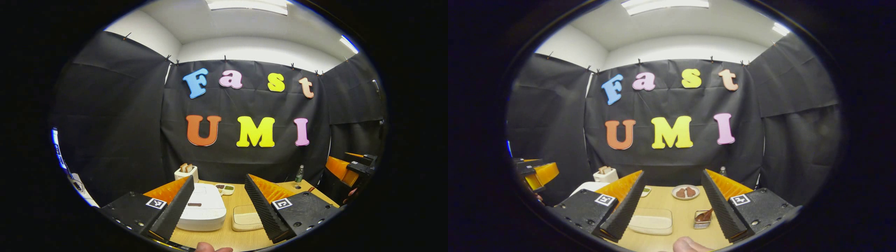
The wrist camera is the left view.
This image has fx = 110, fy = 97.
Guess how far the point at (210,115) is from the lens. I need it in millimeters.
Roughly 959 millimeters from the viewpoint.
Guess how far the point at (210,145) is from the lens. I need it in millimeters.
Roughly 927 millimeters from the viewpoint.
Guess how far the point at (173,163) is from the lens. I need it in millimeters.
Roughly 931 millimeters from the viewpoint.
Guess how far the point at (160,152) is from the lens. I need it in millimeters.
Roughly 883 millimeters from the viewpoint.
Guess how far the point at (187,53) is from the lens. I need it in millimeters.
Roughly 1119 millimeters from the viewpoint.
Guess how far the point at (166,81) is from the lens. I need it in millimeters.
Roughly 977 millimeters from the viewpoint.
